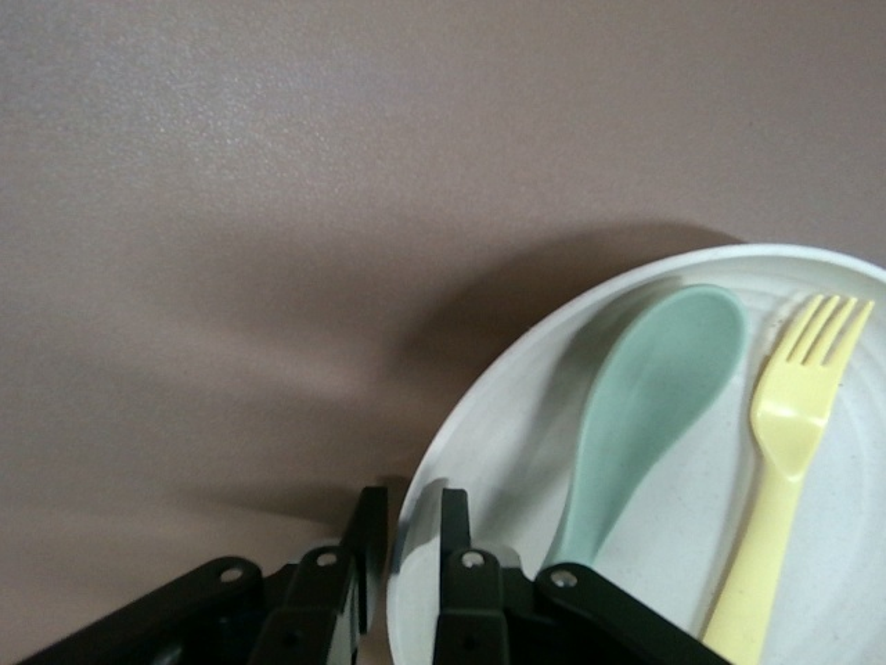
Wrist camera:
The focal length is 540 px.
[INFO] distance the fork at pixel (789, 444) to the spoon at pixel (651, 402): 5.4 centimeters
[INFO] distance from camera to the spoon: 16.2 centimeters
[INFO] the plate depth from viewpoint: 16.9 centimeters
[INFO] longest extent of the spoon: 7.7 centimeters
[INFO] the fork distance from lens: 17.4 centimeters
